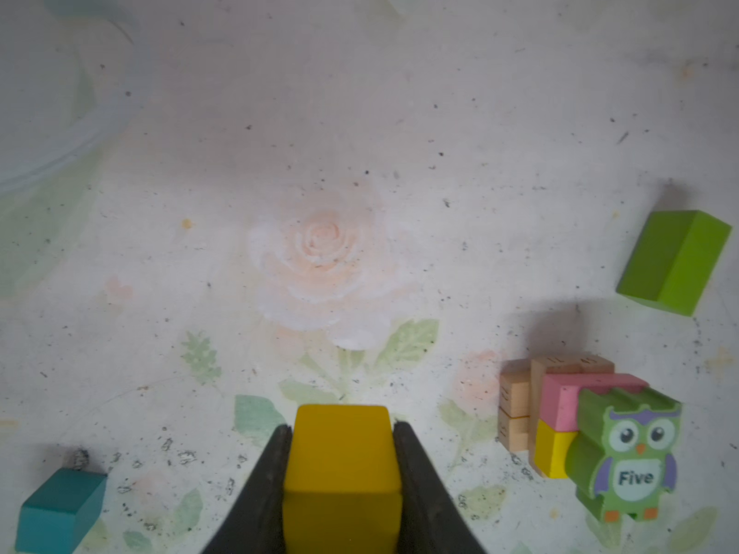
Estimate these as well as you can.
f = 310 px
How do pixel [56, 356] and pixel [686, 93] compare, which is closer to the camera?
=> Pixel [56, 356].
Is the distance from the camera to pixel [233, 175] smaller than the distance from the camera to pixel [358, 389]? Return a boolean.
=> True
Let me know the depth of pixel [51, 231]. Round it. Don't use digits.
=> Eighteen centimetres.
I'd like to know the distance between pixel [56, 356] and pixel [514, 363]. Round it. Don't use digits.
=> Thirty-two centimetres.
